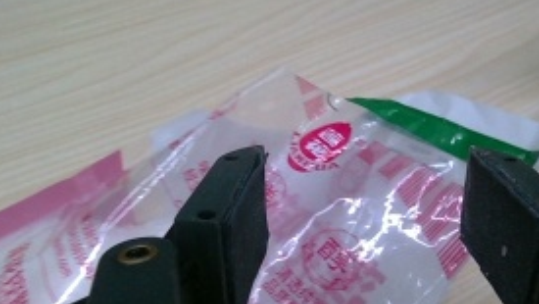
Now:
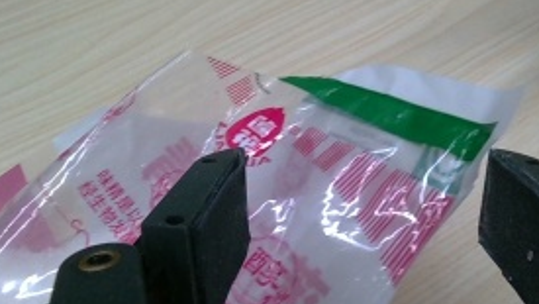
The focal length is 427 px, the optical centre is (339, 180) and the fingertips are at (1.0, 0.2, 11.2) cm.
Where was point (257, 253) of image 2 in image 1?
[329, 242]
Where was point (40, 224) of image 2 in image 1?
[151, 200]
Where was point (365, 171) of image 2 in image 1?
[425, 182]
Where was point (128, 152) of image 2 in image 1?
[224, 148]
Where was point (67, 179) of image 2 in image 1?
[176, 165]
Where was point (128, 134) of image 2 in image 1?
[226, 133]
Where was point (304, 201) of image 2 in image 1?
[371, 202]
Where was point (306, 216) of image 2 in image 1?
[373, 215]
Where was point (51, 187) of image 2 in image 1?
[163, 170]
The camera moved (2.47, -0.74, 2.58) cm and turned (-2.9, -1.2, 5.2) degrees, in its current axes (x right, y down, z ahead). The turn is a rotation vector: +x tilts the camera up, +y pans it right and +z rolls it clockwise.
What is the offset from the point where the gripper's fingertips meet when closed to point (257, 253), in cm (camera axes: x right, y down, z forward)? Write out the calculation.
Same point in image 1: (329, 242)
Lens distortion: small
With the camera's turn undone = (329, 242) rotated by (2.9, 1.2, -5.2) degrees = (343, 220)
Parallax in x = 343 - 257 = 86 px
Pixels from centre = 343 - 339 = 4 px
Depth = (focal length · move right - pixels from centre · move ahead) / parallax = (427 · 2.47 - 4 · 2.58) / 86 = (1054.69 - 10.32) / 86 = 1044.37 / 86 = 12.1 cm
Right of the camera = (x - centre x) · depth / focal length = (257 - 339) · 12.1 / 427 = -2.3 cm
Down from the camera = (y - centre y) · depth / focal length = (253 - 180) · 12.1 / 427 = 2.1 cm
Offset = (right, down, depth) - fingertips = (-2.3, 2.1, 12.1) - (1.0, 0.2, 11.2) = (-3.3, 1.9, 0.9) cm
Is that point where the fingertips would close? no
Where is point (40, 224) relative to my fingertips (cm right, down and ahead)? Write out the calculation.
Same point in image 1: (151, 200)
Lens distortion: small
With the camera's turn undone = (151, 200) rotated by (2.9, 1.2, -5.2) degrees = (164, 195)
Parallax in x = 164 - 40 = 124 px
Pixels from centre = 164 - 339 = -175 px
Depth = (focal length · move right - pixels from centre · move ahead) / parallax = (427 · 2.47 - (-175) · 2.58) / 124 = (1054.69 - (-451.5)) / 124 = 1506.19 / 124 = 12.1 cm
Right of the camera = (x - centre x) · depth / focal length = (40 - 339) · 12.1 / 427 = -8.5 cm
Down from the camera = (y - centre y) · depth / focal length = (224 - 180) · 12.1 / 427 = 1.2 cm
Offset = (right, down, depth) - fingertips = (-8.5, 1.2, 12.1) - (1.0, 0.2, 11.2) = (-9.5, 1.0, 0.9) cm
Is that point where the fingertips would close? no
